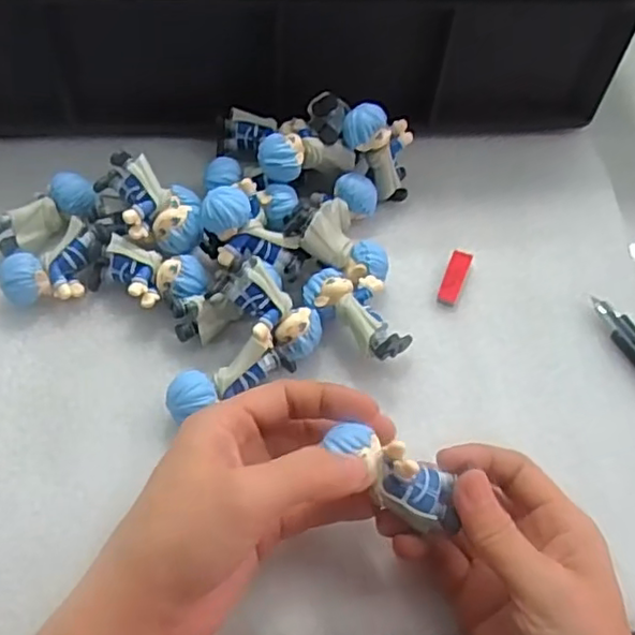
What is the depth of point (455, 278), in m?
0.393
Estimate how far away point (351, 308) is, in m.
0.350
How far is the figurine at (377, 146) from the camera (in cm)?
41.2
